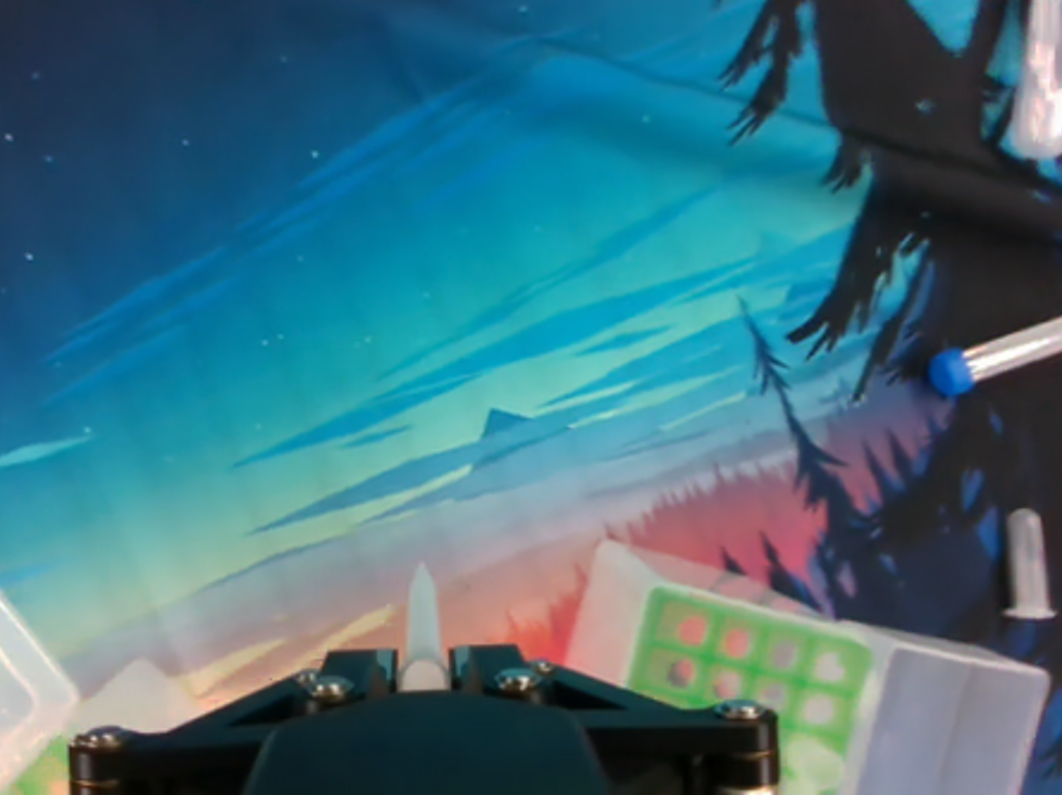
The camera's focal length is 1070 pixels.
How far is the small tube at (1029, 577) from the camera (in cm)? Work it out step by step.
Actual size ≈ 5.5 cm
Opposite edges: (1029, 509), (1029, 619)
Size in pixels = 619 - 509 = 110 px
Distance from the camera = focal length × actual size / size in pixels = 1070 × 5.5 / 110 = 53.5 cm
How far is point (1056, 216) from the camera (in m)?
0.525
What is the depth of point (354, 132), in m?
0.532
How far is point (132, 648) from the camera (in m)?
0.535
